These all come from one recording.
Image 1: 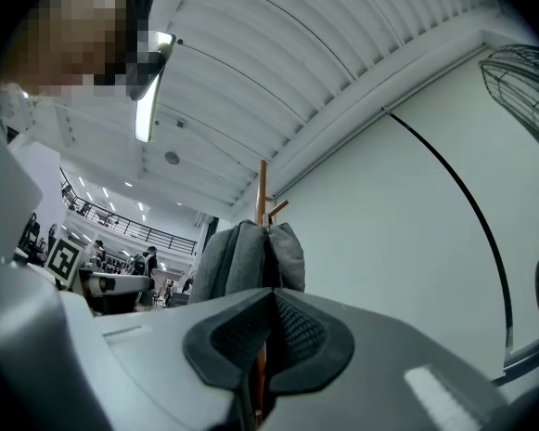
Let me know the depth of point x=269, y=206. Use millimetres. 1958
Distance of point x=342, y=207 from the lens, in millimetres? 1059
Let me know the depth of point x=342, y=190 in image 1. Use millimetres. 1117
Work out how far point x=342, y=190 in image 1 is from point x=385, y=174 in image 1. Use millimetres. 367
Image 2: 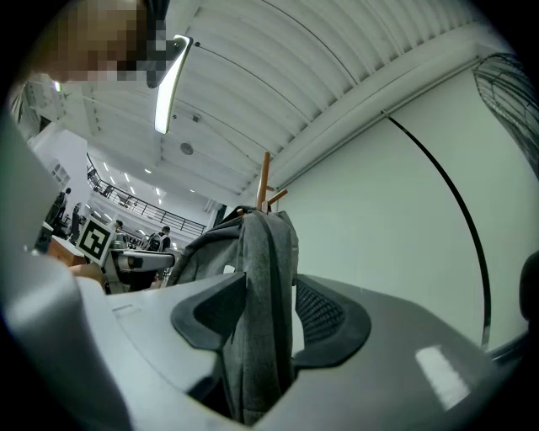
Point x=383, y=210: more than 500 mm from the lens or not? Yes.
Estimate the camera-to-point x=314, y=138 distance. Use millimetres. 1320
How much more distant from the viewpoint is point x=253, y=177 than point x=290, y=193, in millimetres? 601
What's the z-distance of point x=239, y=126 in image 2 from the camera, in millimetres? 1479
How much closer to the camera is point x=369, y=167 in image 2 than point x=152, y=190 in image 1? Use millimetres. 1173
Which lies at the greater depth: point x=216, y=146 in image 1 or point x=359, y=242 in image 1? point x=216, y=146 in image 1
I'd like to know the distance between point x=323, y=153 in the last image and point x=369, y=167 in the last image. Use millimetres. 668
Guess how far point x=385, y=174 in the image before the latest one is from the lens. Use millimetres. 824
